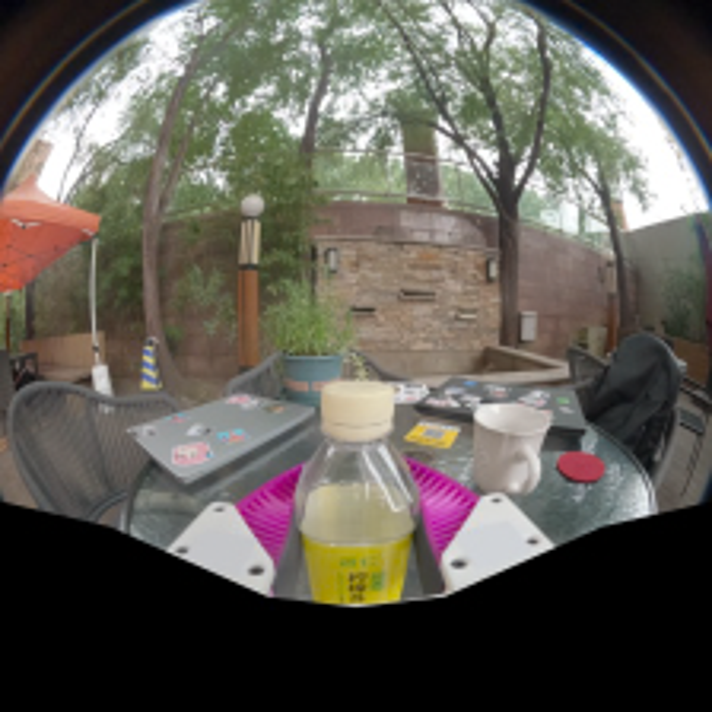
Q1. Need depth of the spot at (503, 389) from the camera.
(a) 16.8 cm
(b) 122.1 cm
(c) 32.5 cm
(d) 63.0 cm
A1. (d)

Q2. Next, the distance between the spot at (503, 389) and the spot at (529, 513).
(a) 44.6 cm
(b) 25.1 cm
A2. (a)

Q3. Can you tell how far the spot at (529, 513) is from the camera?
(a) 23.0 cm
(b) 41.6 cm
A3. (a)

